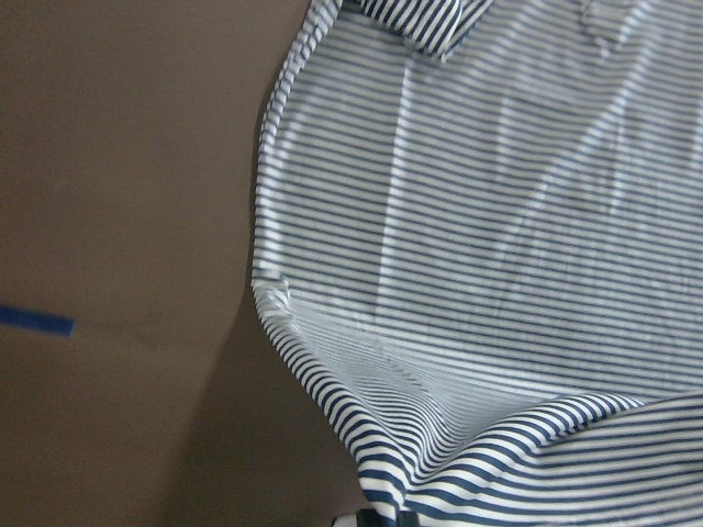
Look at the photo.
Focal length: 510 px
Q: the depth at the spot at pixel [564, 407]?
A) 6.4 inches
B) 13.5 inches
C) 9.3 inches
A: C) 9.3 inches
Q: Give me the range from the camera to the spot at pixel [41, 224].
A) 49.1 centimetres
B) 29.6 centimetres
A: B) 29.6 centimetres
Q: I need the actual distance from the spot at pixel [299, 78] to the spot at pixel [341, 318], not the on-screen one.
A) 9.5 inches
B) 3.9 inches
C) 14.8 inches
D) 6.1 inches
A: D) 6.1 inches
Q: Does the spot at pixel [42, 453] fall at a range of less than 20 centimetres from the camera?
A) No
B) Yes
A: A) No
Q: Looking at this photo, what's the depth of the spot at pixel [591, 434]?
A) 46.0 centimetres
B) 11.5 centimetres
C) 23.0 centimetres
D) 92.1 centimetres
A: C) 23.0 centimetres
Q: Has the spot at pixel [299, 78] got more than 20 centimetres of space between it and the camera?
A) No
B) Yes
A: B) Yes
